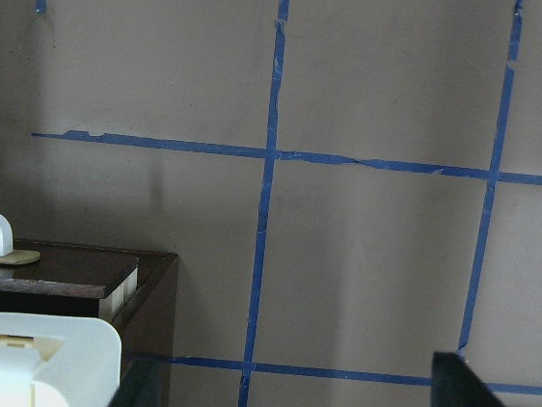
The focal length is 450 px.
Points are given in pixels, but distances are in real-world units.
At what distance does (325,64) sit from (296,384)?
35.2 cm

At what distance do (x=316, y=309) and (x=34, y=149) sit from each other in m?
0.347

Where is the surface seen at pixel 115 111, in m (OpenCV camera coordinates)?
(-0.161, -0.095, 0.461)

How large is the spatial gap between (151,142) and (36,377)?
0.297 meters

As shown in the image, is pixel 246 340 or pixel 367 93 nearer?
pixel 367 93

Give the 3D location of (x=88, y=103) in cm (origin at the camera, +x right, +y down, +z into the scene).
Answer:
(-18.9, -10.3, 45.9)

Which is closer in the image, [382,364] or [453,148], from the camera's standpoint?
[453,148]

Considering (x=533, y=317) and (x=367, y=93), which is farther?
(x=533, y=317)

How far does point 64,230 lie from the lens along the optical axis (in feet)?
1.564

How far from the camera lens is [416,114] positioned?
0.470m

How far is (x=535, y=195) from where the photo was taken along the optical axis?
486mm

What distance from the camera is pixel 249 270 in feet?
1.604

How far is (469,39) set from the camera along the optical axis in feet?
1.512

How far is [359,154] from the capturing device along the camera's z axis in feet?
1.556

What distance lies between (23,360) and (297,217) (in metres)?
0.309

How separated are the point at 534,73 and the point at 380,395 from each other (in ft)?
1.263

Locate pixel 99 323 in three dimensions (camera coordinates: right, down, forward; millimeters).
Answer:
(-104, 73, 270)

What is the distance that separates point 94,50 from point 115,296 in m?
0.272

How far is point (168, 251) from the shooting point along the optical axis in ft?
1.586

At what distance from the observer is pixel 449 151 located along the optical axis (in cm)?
47.7

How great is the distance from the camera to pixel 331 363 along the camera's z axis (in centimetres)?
50.7
